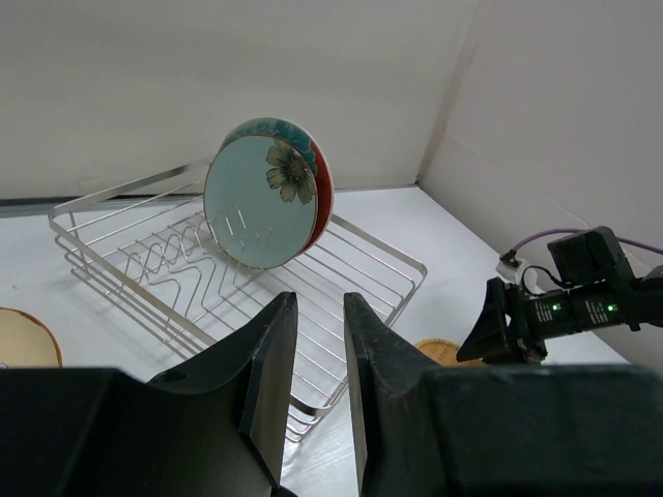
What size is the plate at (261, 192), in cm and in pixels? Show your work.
Physical size: about 19.5 cm
Edge pixels: (255, 266), (265, 134)
Size in pixels = sqrt((265 - 255)^2 + (266 - 134)^2) = 132 px
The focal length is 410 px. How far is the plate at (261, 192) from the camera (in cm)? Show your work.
Depth = focal length * physical size / size in pixels = 410 * 19.5 / 132 = 60.6 cm
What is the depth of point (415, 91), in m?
0.938
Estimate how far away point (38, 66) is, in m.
0.539
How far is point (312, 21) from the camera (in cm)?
70.4
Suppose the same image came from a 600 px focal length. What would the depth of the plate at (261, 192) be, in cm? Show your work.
Depth = focal length * physical size / size in pixels = 600 * 19.5 / 132 = 88.6 cm
